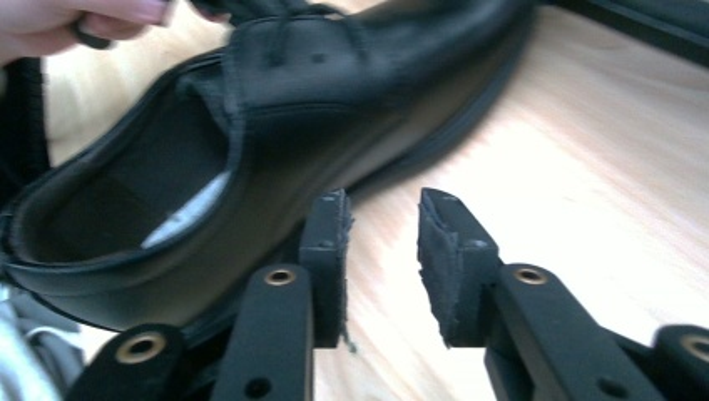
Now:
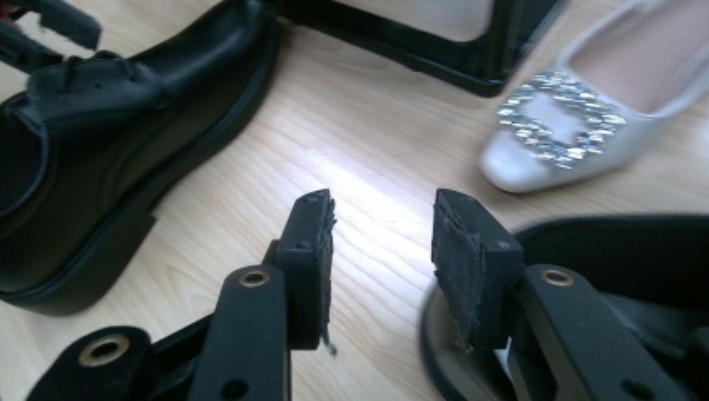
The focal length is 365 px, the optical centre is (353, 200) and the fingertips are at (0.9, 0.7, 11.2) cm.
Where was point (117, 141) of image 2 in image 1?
[322, 151]
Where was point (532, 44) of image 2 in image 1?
out of view
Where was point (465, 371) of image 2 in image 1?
out of view
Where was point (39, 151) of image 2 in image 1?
[225, 157]
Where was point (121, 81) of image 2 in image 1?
[343, 56]
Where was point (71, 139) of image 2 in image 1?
[268, 144]
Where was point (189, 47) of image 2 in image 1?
[429, 15]
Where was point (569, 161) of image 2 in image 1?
out of view
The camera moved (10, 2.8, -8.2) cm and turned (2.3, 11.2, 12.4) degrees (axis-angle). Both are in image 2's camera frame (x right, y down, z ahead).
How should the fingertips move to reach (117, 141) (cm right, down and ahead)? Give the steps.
Same point in image 1: (322, 151)
Lens distortion: small
Without the rotation = (322, 151) rotated by (-2.3, -11.2, -12.4) degrees = (240, 180)
Parallax in x = 240 - 117 = 123 px
Pixels from centre = 240 - 353 = -113 px
Depth = (focal length · move right - pixels from centre · move ahead) / parallax = (365 · 10 - (-113) · (-8.2)) / 123 = (3650 - 926.6) / 123 = 2723.4 / 123 = 22.1 cm
Right of the camera = (x - centre x) · depth / focal length = (117 - 353) · 22.1 / 365 = -14.3 cm
Down from the camera = (y - centre y) · depth / focal length = (141 - 200) · 22.1 / 365 = -3.6 cm
From the fingertips = (right, down, depth) - fingertips = (-14.3, -3.6, 22.1) - (0.9, 0.7, 11.2) = (-15.2, -4.3, 10.9) cm
Between the fingers? no
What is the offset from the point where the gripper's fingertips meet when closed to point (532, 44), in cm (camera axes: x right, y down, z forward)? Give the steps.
Same point in image 1: out of view, so can't triangulate
Estimated depth ≈ 26.4 cm
Right of the camera ≈ 13.1 cm
Down from the camera ≈ -11.4 cm
From the fingertips = (right, down, depth) - fingertips = (13.1, -11.4, 26.4) - (0.9, 0.7, 11.2) = (12.2, -12.1, 15.2) cm
Between the fingers? no
